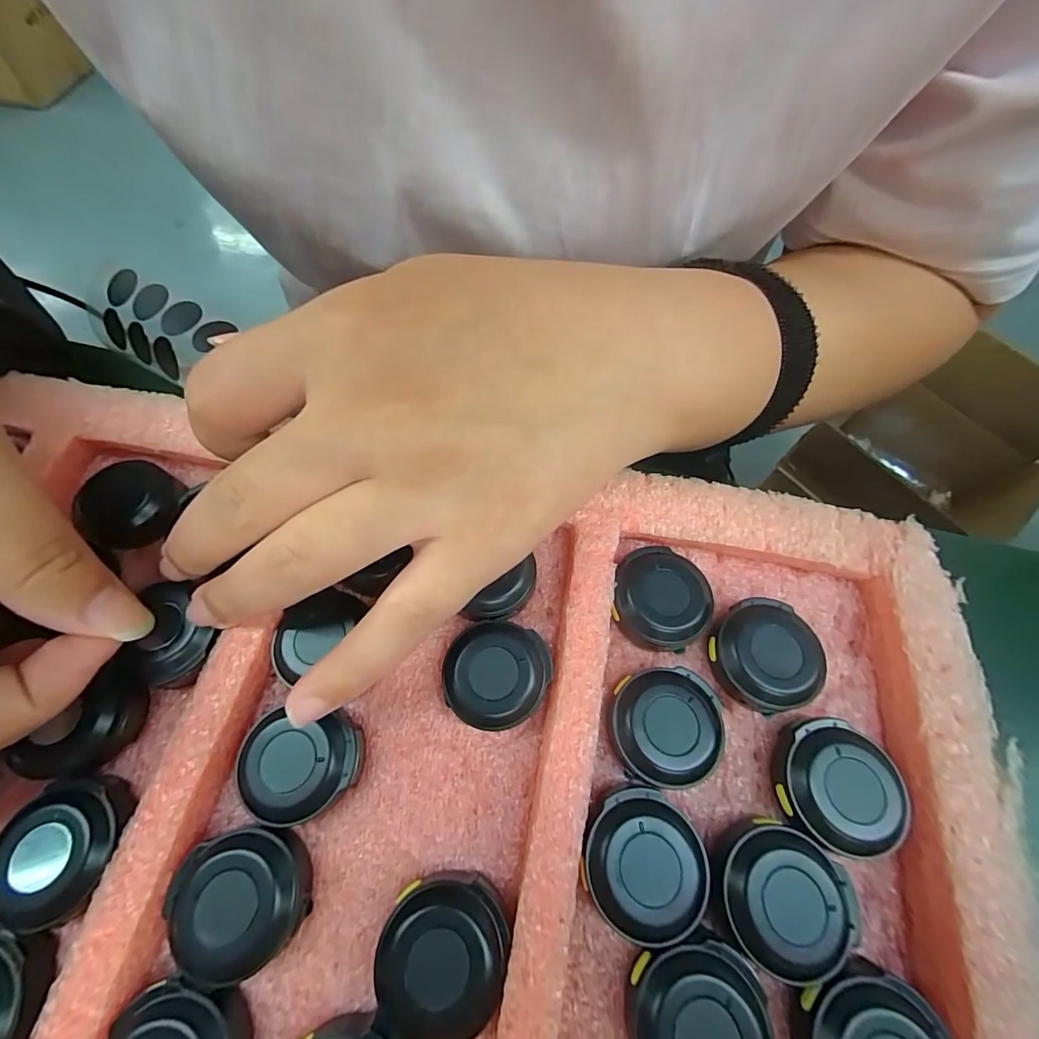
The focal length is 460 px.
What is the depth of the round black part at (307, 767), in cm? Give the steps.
Edge pixels: (235, 766), (362, 766)
Physical span ≈ 3.4 cm
Span in the image = 362 - 235 = 127 px
Distance = focal length * physical span / span in the image = 460 * 3.4 / 127 = 12.3 cm
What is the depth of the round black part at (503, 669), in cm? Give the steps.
Edge pixels: (441, 676), (552, 676)
Physical span ≈ 3.2 cm
Span in the image = 552 - 441 = 111 px
Distance = focal length * physical span / span in the image = 460 * 3.2 / 111 = 13.3 cm
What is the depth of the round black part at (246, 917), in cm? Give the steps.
Edge pixels: (235, 830), (235, 985)
Physical span ≈ 3.8 cm
Span in the image = 985 - 830 = 155 px
Distance = focal length * physical span / span in the image = 460 * 3.8 / 155 = 11.3 cm
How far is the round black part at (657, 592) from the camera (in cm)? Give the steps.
Edge pixels: (664, 546), (664, 651)
Physical span ≈ 3.2 cm
Span in the image = 651 - 546 = 105 px
Distance = focal length * physical span / span in the image = 460 * 3.2 / 105 = 14.0 cm
